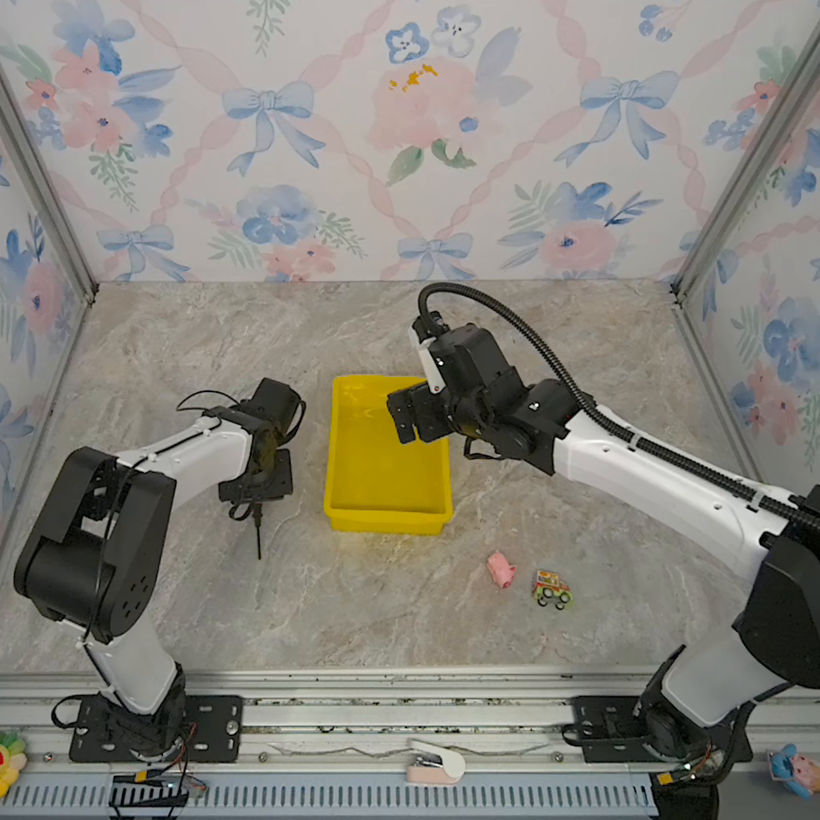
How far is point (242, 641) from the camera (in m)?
0.823
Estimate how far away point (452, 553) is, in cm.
89.4
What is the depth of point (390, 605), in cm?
85.3
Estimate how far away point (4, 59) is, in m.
0.912
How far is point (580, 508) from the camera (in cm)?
94.2
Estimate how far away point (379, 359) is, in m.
1.116
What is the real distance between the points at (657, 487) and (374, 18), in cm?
72.5
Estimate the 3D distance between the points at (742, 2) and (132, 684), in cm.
111.6
